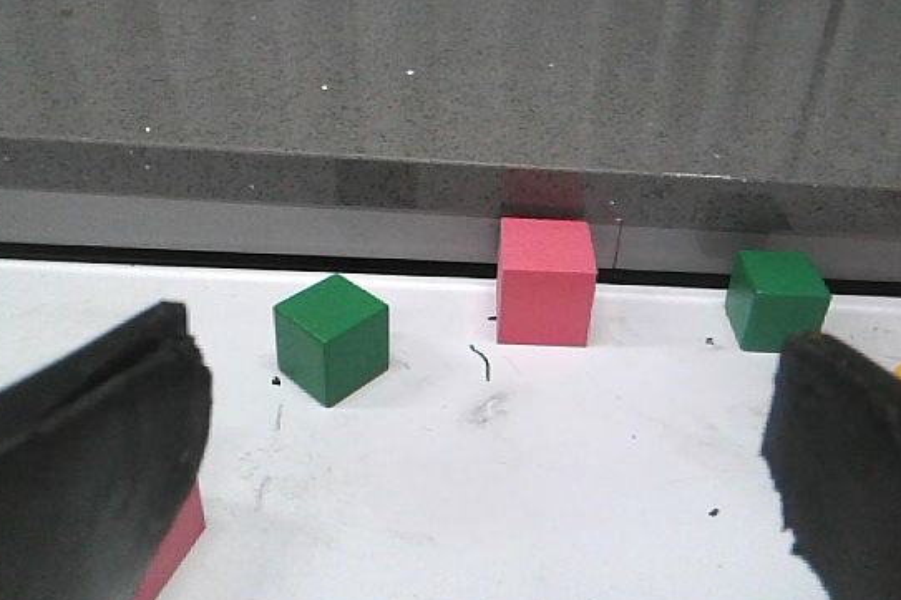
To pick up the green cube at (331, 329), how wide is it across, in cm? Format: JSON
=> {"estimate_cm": 7.5}
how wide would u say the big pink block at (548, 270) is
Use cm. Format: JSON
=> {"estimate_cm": 6.0}
